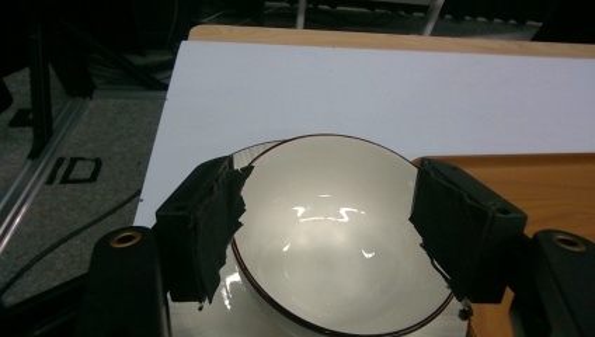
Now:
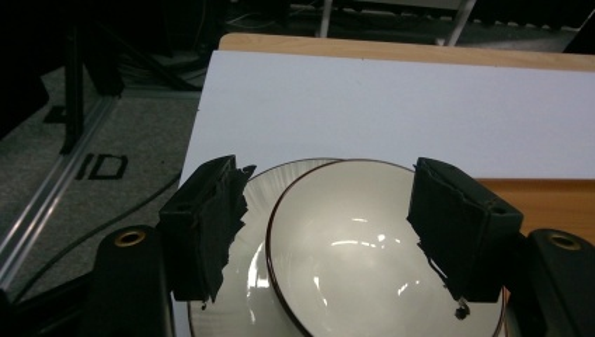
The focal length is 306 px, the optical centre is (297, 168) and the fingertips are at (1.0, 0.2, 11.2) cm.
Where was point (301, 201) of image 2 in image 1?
[270, 178]
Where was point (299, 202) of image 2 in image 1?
[268, 180]
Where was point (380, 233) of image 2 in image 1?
[350, 208]
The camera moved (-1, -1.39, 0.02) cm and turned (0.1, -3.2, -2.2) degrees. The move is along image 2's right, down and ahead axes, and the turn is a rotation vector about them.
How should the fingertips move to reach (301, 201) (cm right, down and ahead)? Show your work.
Match in image 1: (270, 178)
Lens distortion: small
Without the rotation = (270, 178) rotated by (-0.1, 3.2, 2.2) degrees = (287, 178)
Disparity in y = 178 - 201 = -23 px
Pixels from centre = 178 - 168 = 10 px
Depth = (focal length * move down - pixels from centre * move ahead) / disparity = (306 * (-1.39) - 10 * 0.02) / (-23) = (-425.34 - 0.2) / (-23) = -425.54 / (-23) = 18.5 cm
Right of the camera = (x - centre x) * depth / focal length = (301 - 297) * 18.5 / 306 = 0.2 cm
Down from the camera = (y - centre y) * depth / focal length = (201 - 168) * 18.5 / 306 = 2.0 cm
Offset = (right, down, depth) - fingertips = (0.2, 2.0, 18.5) - (1.0, 0.2, 11.2) = (-0.8, 1.8, 7.3) cm
Between the fingers? no
